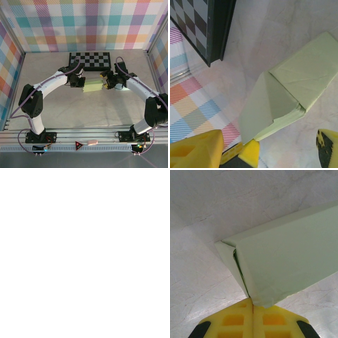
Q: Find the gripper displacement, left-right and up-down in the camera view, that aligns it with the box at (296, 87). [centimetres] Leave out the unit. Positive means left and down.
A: [-2.1, -2.4]
